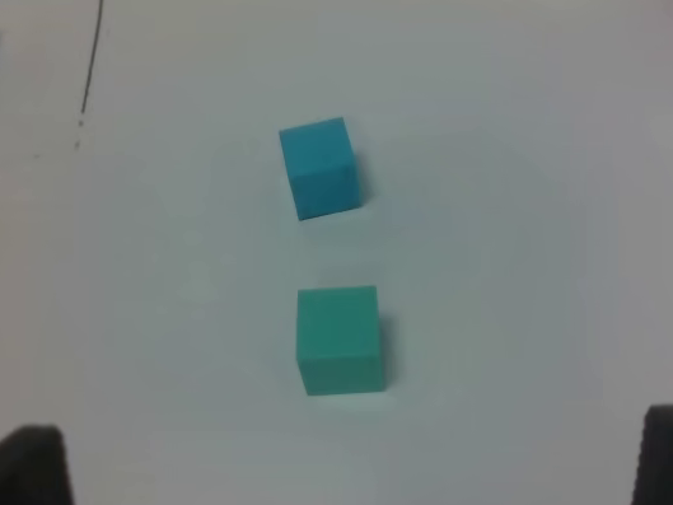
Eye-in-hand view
Q1. The spot at (73, 330) — depth? [millimetres] No need to be exact.
A1. 442 millimetres

Q2. Give an estimate of the distance between the spot at (182, 65) and the spot at (24, 266). [millimetres] No need to be exact.
A2. 203 millimetres

Q3. Judging by depth only, is the spot at (372, 221) nearer to the viewer than the spot at (531, 68)? Yes or no?
A3. Yes

Q4. State how much farther from the camera the spot at (182, 65) is than the spot at (562, 197). [millimetres] No need to be exact.
A4. 121 millimetres

Q5. What's the depth of the spot at (491, 302) in this frame? [millimetres] No need to be exact.
A5. 425 millimetres

